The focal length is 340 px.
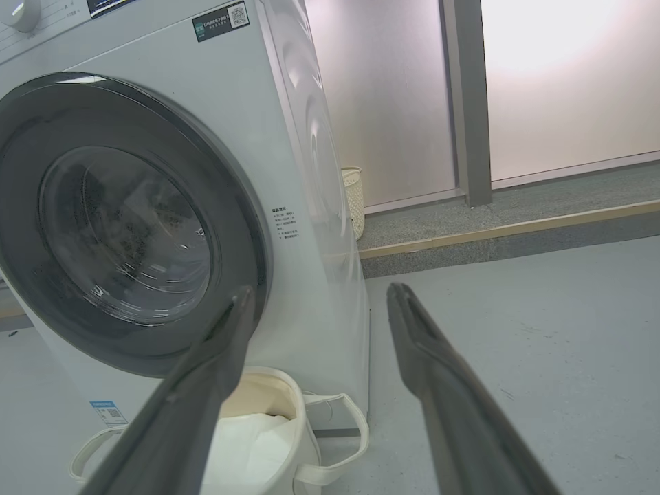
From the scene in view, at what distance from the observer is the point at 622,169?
4.219ft

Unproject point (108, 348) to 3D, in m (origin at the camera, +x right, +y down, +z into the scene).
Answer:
(-0.390, 0.177, 0.578)

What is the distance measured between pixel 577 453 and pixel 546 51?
1.21 meters

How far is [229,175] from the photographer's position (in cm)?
43.8

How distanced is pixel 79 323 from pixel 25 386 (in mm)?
915

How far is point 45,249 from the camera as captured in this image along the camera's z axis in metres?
0.55

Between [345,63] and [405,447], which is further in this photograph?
[345,63]

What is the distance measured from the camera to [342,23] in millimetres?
1198

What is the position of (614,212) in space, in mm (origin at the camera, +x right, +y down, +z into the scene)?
(888, -108, 1059)

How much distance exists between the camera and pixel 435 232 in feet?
3.98

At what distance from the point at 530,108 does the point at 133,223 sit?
134.5cm

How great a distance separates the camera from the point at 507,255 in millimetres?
1159

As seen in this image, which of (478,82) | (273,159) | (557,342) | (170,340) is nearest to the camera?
(273,159)

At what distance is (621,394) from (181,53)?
0.92m

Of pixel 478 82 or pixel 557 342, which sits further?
pixel 478 82

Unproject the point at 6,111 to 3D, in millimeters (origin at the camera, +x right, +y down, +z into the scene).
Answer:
(-433, -182, 424)

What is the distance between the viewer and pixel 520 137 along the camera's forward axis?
1290 mm

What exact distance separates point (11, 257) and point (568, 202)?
1.50 meters

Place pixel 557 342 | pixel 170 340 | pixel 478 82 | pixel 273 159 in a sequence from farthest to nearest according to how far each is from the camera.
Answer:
pixel 478 82 → pixel 557 342 → pixel 170 340 → pixel 273 159

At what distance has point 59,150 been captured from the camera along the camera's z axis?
1.544ft

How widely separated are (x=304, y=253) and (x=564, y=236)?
1.00 m

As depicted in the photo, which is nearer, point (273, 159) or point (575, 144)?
point (273, 159)

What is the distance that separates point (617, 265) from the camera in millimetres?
985
